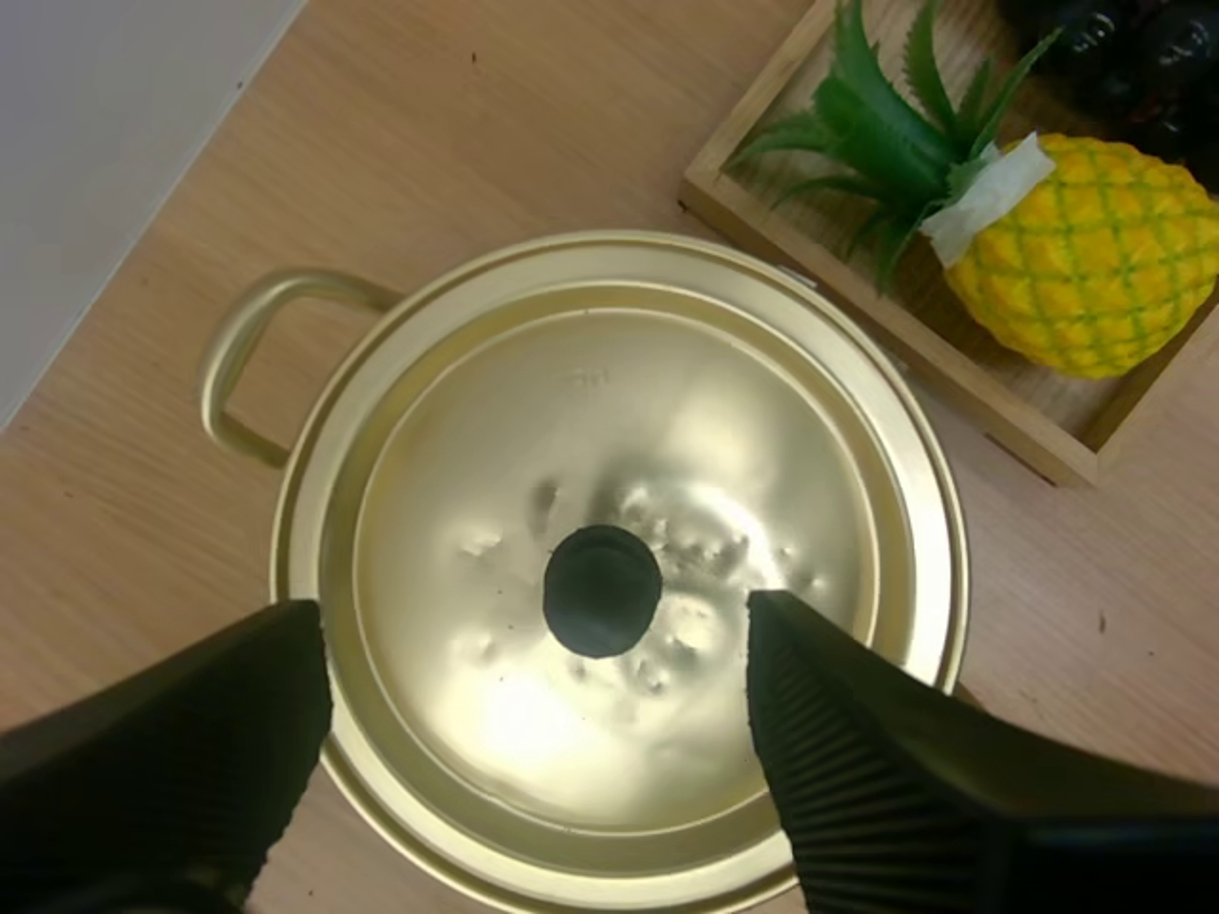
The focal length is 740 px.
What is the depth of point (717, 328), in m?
0.18
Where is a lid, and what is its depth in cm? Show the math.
Location: (762, 475)
Endpoints: (388, 842), (827, 303)
Apparent size = sqrt((827 - 388)**2 + (842 - 303)**2) = 695 px
True size ~ 16.9 cm
Distance = focal length * true size / apparent size = 740 * 16.9 / 695 = 18.0 cm
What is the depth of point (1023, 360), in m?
0.24
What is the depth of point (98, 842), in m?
0.07
